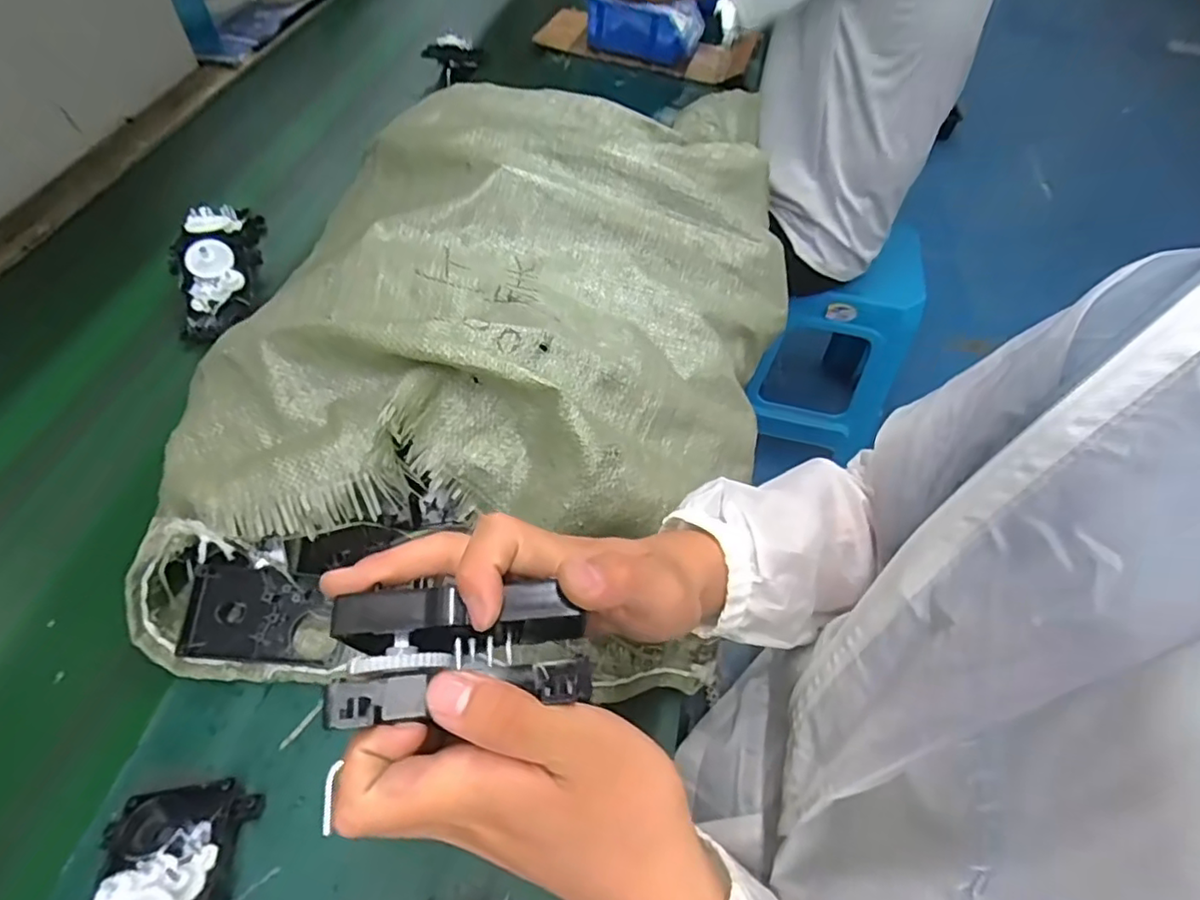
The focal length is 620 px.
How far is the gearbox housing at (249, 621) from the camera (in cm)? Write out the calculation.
Endpoints: (180, 635), (342, 648)
Real size ≈ 11.1 cm
Apparent size = √((342 − 180)² + (648 − 635)²) = 163 px
Distance from the camera = focal length × real size ÷ apparent size = 620 × 11.1 ÷ 163 = 42.2 cm
